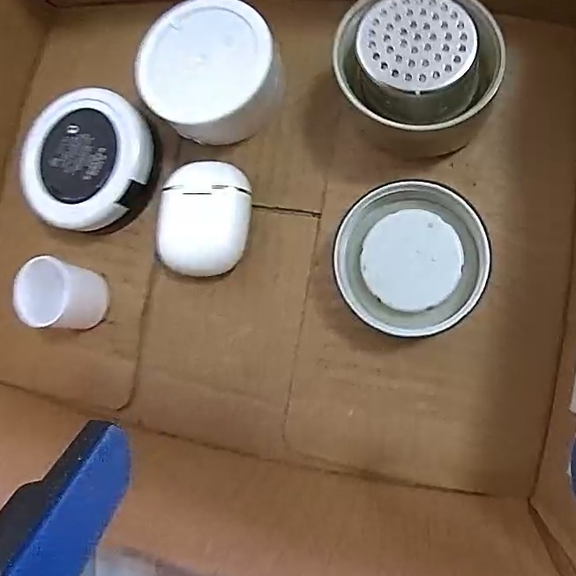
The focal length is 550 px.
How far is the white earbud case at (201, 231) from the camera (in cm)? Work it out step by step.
Physical size ≈ 5.5 cm
Edge pixels: (197, 278), (209, 161)
Apparent size = √((209 - 197)² + (278 - 161)²) = 118 px
Depth = focal length · physical size / apparent size = 550 · 5.5 / 118 = 25.6 cm
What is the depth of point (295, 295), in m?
0.250
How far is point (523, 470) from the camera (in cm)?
22.8
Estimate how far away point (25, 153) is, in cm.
24.2
